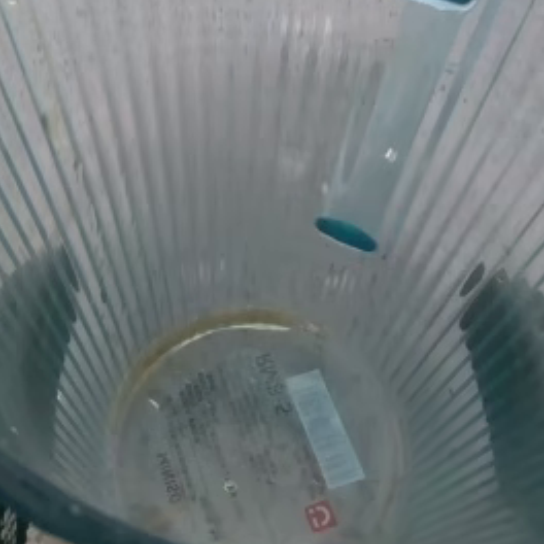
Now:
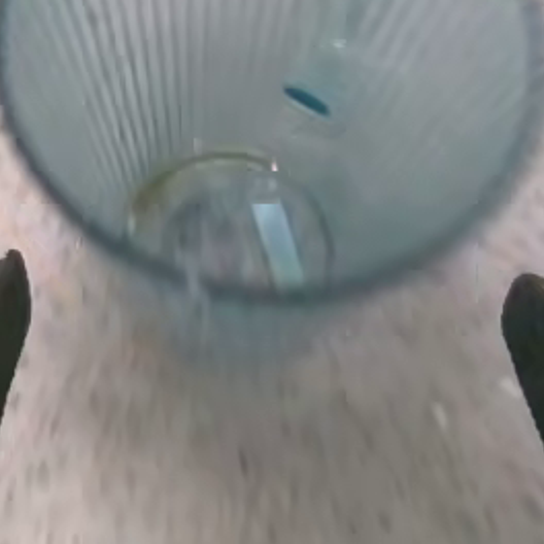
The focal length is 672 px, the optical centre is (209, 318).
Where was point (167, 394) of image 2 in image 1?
out of view
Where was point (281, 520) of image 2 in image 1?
out of view
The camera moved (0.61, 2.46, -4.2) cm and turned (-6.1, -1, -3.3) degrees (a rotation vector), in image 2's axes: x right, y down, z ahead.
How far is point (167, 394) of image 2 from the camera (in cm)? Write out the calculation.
Match in image 1: out of view, so can't triangulate
Depth by eye ≈ 19.4 cm
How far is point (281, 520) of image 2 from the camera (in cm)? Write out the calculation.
Match in image 1: out of view, so can't triangulate
Depth by eye ≈ 18.7 cm
